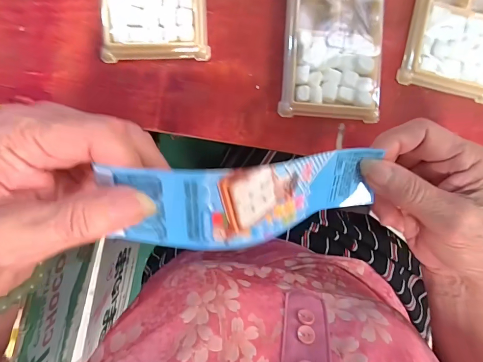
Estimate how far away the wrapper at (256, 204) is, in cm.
16.1
